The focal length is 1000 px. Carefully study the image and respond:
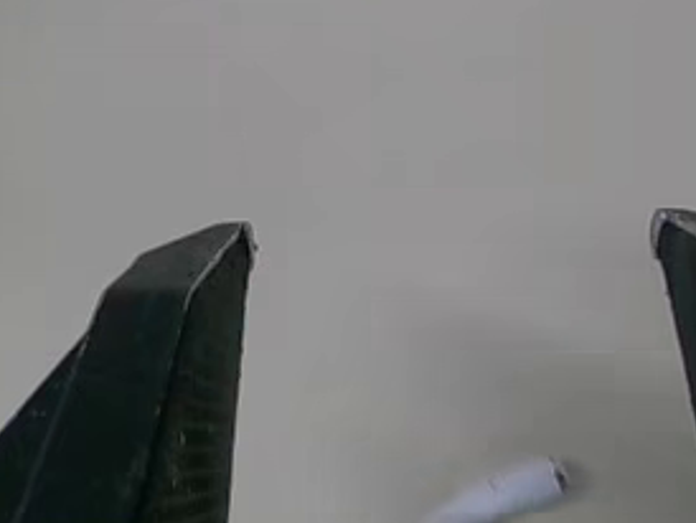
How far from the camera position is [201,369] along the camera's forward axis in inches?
3.14

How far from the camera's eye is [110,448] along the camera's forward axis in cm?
6.6

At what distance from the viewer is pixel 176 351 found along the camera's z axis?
0.07 meters

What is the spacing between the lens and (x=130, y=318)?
2.99 inches

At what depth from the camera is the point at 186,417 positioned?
74 millimetres
